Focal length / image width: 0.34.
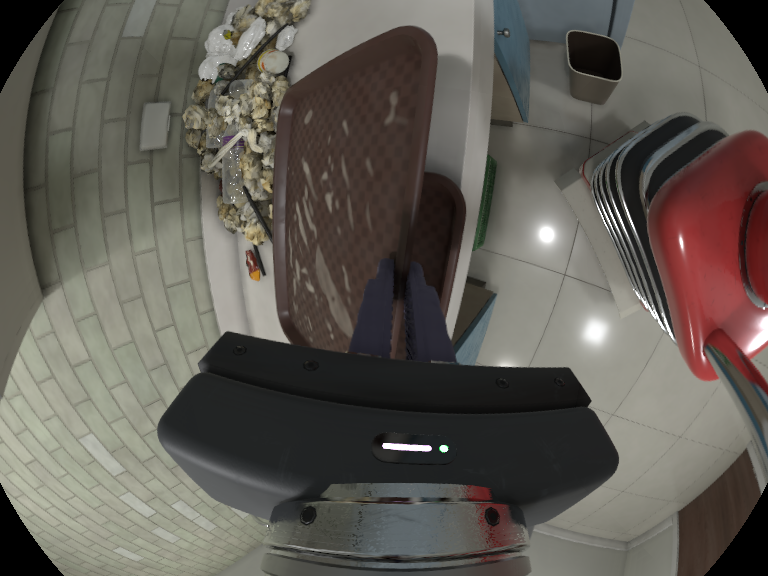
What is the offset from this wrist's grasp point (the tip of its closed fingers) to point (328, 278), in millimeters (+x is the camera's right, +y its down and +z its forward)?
(-78, 0, 96)

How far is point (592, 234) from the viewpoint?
709mm

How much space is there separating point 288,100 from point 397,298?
1.097 feet

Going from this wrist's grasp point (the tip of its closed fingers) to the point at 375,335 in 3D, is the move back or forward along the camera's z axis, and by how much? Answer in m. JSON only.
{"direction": "back", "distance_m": 0.101}

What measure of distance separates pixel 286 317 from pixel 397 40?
0.443 m

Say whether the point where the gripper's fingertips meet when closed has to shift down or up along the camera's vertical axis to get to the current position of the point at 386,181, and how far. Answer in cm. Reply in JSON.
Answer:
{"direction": "up", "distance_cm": 7.5}

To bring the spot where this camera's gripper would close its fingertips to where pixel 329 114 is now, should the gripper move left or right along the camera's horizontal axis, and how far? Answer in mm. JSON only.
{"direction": "left", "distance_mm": 73}

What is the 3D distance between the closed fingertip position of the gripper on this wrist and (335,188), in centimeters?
12.3

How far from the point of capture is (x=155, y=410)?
502 millimetres

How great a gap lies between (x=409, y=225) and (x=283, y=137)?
0.976 feet

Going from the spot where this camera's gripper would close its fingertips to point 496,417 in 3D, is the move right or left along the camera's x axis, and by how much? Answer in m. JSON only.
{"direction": "right", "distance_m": 0.018}

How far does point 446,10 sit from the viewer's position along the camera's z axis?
0.602 feet

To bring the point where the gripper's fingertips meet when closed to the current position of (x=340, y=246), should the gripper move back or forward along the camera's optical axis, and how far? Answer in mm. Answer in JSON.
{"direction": "forward", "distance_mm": 62}

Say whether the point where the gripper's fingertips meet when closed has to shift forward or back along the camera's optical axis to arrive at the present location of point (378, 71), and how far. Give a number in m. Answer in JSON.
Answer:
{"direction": "back", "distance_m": 0.035}

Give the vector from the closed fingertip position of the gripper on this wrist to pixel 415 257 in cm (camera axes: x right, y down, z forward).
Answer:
(2.8, -2.7, 11.6)

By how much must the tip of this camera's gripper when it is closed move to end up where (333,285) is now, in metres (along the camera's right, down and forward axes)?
(-0.071, 0.008, 0.090)

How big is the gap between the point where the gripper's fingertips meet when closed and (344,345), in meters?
0.142

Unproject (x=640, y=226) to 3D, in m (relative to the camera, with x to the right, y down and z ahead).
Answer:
(0.515, -0.123, 0.328)

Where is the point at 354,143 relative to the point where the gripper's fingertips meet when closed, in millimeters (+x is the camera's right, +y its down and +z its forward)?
(-40, -125, 11)

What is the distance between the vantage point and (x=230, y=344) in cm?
7.3
